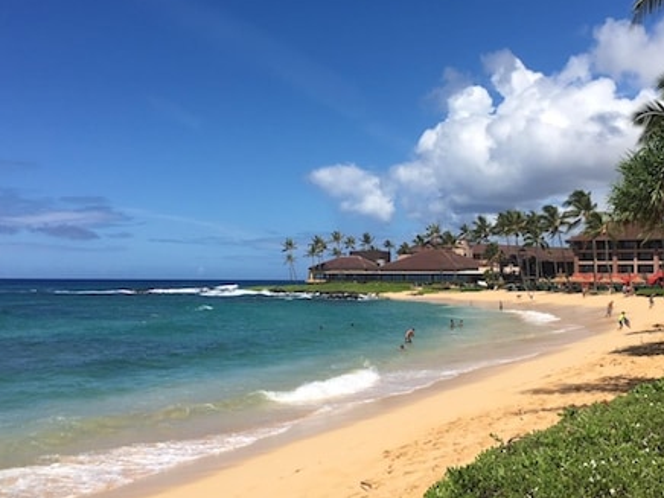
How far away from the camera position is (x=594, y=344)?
23.7 meters

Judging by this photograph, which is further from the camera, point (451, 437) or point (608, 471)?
point (451, 437)

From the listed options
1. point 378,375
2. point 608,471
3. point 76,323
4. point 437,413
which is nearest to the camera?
point 608,471

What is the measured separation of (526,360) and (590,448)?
18545mm

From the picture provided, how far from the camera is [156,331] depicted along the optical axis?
3892 cm

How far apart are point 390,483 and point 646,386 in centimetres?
338

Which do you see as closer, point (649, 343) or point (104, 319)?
point (649, 343)

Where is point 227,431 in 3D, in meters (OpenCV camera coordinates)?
(-2.13, 3.79, 13.24)

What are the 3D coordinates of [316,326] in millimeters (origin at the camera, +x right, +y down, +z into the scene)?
(-971, 5039, 40953)

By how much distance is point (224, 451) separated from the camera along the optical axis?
11.6m

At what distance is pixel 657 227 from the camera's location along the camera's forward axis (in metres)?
18.2

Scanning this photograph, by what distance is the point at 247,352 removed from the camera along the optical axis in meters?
27.2

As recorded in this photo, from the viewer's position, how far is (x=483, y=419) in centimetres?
1110

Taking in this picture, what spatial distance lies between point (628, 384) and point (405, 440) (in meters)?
5.22

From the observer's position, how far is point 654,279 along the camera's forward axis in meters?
61.4

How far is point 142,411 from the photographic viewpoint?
15319 mm

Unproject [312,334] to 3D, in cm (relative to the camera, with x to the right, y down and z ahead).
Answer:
(-101, 478, 3537)

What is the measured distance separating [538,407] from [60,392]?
13.4 m

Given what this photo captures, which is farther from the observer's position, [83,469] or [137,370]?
[137,370]

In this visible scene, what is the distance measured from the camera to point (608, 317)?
4035cm

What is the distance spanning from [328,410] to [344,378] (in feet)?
15.3

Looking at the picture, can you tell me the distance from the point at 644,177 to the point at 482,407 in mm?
7379

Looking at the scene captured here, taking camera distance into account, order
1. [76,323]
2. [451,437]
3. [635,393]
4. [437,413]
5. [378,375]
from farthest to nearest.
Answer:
[76,323] → [378,375] → [437,413] → [451,437] → [635,393]
